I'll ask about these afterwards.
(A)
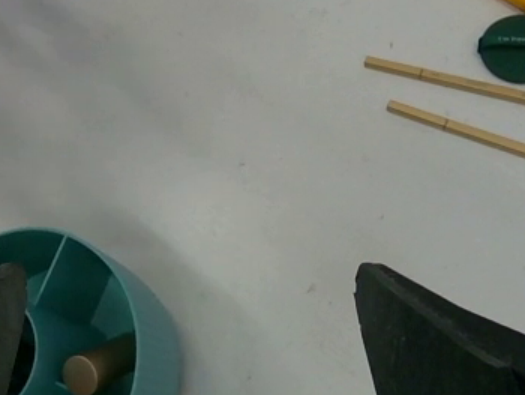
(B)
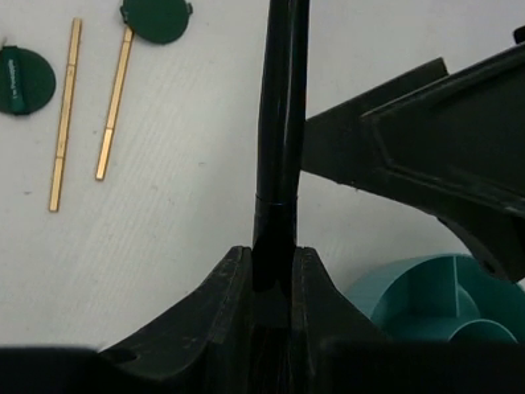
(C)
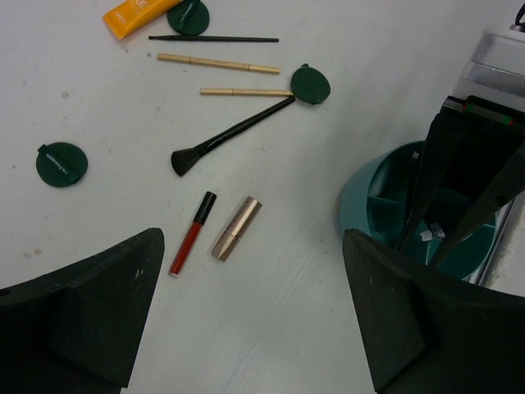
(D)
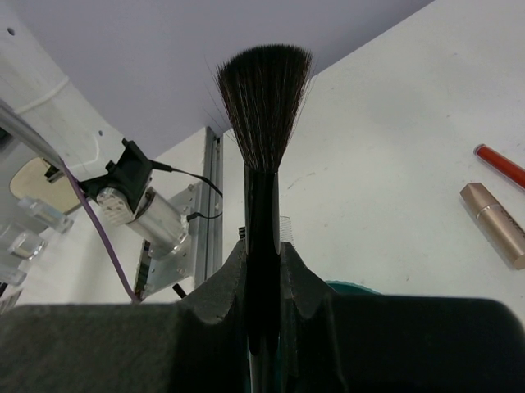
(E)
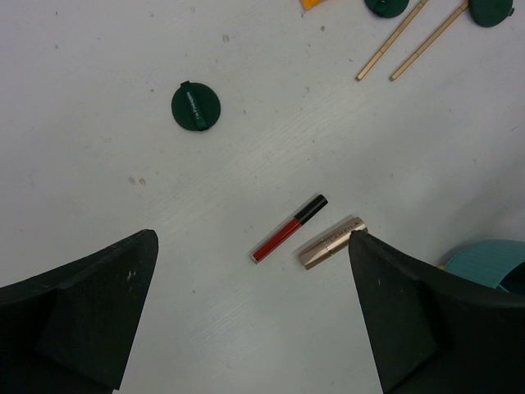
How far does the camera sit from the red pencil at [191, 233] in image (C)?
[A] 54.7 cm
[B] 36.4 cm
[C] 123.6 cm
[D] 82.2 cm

[B]

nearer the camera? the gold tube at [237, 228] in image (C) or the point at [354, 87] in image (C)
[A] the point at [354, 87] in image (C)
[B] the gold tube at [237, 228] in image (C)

[B]

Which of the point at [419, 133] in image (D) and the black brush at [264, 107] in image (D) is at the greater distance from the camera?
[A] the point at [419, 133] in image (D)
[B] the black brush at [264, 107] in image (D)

[A]

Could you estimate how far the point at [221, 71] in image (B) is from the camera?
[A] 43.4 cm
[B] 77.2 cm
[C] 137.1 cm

[A]

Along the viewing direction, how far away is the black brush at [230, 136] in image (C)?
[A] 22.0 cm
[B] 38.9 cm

[B]

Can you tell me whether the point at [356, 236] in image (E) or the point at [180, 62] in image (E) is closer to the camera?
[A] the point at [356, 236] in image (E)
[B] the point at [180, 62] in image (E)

[A]

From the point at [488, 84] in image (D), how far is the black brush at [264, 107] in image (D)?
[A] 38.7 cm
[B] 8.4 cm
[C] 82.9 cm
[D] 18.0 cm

[A]

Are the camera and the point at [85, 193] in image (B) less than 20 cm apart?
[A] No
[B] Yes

[A]

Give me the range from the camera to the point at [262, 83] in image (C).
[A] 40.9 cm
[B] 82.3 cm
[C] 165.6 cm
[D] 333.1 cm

[A]

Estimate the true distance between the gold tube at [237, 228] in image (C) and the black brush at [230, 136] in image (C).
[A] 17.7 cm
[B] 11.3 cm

[B]

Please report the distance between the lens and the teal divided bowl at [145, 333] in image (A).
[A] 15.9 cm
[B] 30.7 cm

[B]

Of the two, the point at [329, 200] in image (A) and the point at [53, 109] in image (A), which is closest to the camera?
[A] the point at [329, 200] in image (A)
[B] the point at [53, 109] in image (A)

[A]

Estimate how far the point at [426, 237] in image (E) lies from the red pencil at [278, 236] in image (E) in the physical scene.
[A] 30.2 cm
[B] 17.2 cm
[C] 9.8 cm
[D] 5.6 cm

[B]

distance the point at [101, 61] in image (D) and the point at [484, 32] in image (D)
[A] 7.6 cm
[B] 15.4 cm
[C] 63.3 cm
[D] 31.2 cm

[C]

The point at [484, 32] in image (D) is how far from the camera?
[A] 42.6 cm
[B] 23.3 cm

[A]

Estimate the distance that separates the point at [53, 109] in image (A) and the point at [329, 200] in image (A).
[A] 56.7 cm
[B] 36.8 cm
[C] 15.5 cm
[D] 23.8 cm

[D]

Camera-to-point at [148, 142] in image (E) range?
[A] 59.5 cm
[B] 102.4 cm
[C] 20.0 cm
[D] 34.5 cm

[D]

